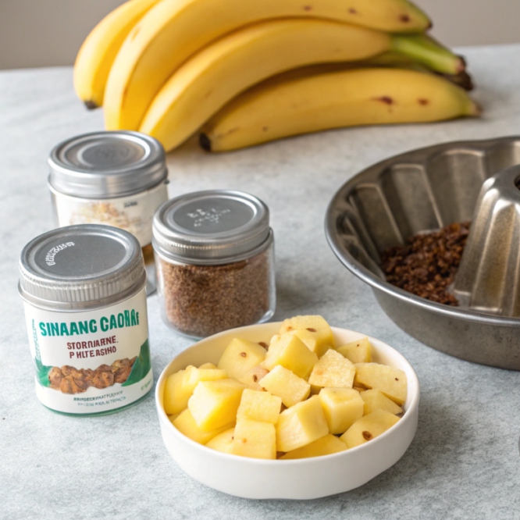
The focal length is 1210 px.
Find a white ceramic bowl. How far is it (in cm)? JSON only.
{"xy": [300, 468], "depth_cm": 54.5}
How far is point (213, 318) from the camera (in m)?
0.665
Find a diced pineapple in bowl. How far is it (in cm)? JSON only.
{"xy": [288, 409], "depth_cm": 55.9}
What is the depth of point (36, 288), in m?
0.580
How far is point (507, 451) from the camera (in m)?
0.603
